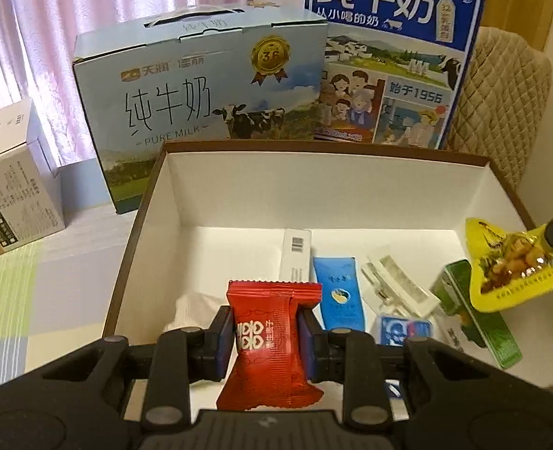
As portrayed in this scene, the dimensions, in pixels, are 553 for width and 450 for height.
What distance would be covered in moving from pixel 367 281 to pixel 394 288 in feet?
0.137

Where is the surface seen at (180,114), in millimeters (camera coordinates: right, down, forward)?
(-101, -117, 348)

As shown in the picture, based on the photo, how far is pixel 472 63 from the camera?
50.8cm

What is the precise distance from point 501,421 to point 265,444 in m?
0.046

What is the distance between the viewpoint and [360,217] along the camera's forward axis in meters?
0.385

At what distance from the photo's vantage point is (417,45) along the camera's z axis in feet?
1.246

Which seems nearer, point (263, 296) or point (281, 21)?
point (263, 296)

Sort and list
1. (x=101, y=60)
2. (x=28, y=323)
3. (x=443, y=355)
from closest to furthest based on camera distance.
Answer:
(x=443, y=355), (x=101, y=60), (x=28, y=323)

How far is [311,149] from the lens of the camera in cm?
32.0

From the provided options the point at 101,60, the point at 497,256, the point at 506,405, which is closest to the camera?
the point at 506,405

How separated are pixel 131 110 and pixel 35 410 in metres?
0.323

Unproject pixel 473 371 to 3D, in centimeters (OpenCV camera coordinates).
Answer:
(5.0, 3.7, 7.3)

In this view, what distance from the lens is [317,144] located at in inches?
12.51

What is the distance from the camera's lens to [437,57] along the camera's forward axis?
1.256 feet

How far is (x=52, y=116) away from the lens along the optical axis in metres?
1.109

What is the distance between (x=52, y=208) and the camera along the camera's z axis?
352mm

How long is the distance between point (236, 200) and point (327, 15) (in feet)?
0.858

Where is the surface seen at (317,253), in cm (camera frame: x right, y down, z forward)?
(4.4, 3.0, 37.5)

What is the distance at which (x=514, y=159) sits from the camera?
0.723m

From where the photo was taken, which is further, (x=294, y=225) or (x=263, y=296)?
(x=294, y=225)

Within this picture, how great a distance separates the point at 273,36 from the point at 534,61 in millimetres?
627

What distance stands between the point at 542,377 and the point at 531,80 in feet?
2.203
